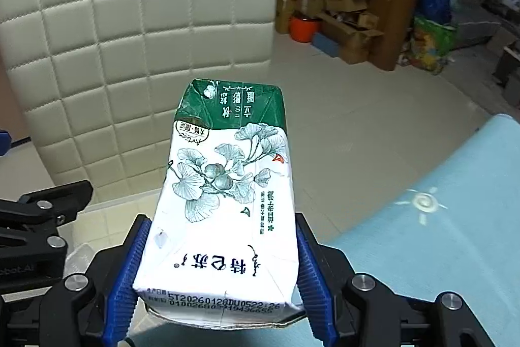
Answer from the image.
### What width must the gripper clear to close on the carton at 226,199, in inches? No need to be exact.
Somewhere near 2 inches.

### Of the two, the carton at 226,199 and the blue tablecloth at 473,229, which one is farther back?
The blue tablecloth is the more distant one.

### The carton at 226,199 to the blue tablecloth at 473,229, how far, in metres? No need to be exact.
Straight line: 0.24 metres.

